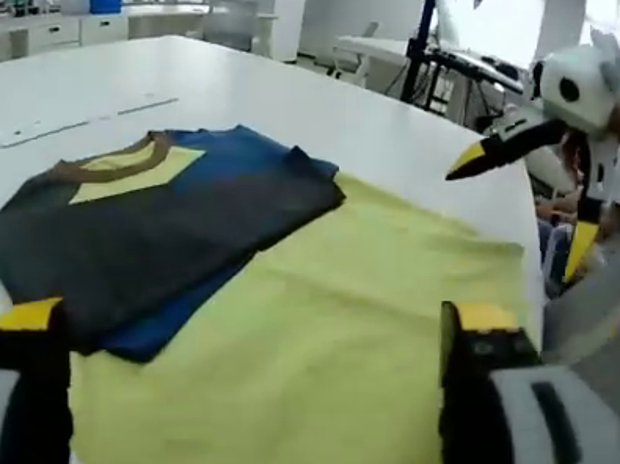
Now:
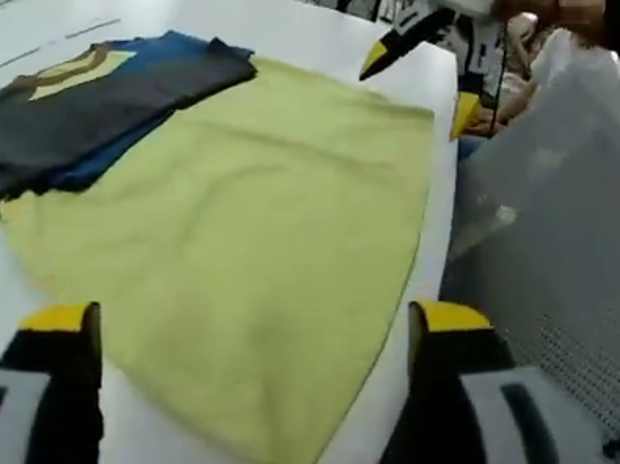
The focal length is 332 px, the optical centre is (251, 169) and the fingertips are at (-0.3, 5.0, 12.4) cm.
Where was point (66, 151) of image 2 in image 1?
[121, 298]
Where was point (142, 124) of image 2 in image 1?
[215, 272]
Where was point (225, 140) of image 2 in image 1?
[315, 302]
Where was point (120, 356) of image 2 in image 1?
out of view
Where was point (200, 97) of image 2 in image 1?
[282, 235]
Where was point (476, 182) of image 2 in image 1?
[564, 335]
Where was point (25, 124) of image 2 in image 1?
[68, 240]
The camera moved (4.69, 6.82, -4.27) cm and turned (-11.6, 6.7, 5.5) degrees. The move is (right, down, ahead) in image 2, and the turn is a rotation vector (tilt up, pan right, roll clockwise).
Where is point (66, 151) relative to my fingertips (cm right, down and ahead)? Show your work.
Same point in image 1: (121, 298)
Lens distortion: too large to triangulate
Depth by eye ≈ 23.2 cm
Right of the camera ≈ -14.6 cm
Down from the camera ≈ -1.4 cm
From the fingertips = (right, down, depth) - fingertips = (-14.6, -1.4, 23.2) - (-0.3, 5.0, 12.4) = (-14.3, -6.4, 10.8) cm
Between the fingers? no
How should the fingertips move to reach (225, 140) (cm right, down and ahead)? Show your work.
Same point in image 1: (315, 302)
Lens distortion: too large to triangulate
Depth by eye ≈ 27.7 cm
Right of the camera = (x - centre x) × depth / focal length = (225 - 251) × 27.7 / 332 = -2.2 cm
Down from the camera = (y - centre y) × depth / focal length = (140 - 169) × 27.7 / 332 = -2.4 cm
From the fingertips = (right, down, depth) - fingertips = (-2.2, -2.4, 27.7) - (-0.3, 5.0, 12.4) = (-1.9, -7.4, 15.3) cm
Between the fingers? no
